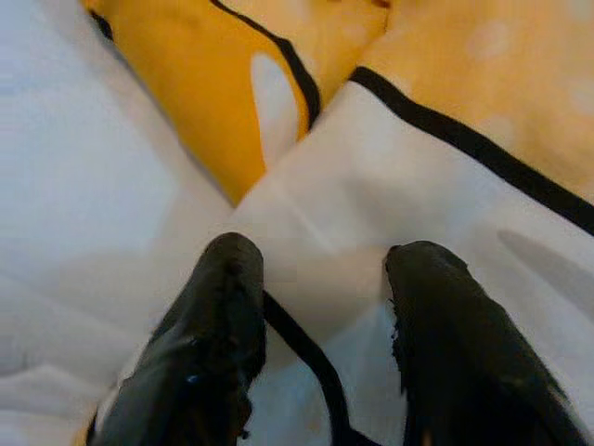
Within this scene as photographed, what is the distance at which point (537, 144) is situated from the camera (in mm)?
96

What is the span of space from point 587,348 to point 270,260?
86mm

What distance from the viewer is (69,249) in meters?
0.14

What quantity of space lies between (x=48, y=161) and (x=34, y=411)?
0.334ft

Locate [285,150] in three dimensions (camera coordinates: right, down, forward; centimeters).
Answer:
(-0.3, -2.4, 13.0)

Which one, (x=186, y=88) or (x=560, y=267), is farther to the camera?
(x=186, y=88)

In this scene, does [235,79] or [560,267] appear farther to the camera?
[235,79]

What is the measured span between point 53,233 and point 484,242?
5.64 inches

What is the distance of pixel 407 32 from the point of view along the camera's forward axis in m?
0.11

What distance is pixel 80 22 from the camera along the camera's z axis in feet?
0.48

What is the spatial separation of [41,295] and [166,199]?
0.185 feet

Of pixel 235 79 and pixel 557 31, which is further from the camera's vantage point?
pixel 235 79

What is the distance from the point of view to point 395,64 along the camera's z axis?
0.347ft

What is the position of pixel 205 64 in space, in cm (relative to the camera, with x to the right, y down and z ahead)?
(-3.1, -5.5, 13.2)

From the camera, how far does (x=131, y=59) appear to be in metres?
0.14

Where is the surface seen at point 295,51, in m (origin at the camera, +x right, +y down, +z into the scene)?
(0.000, -0.061, 0.137)

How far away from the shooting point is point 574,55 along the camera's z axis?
0.10 m

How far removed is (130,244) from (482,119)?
4.80 inches

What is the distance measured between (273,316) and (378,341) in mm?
30

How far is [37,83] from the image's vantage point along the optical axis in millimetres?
144

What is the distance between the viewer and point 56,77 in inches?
5.75
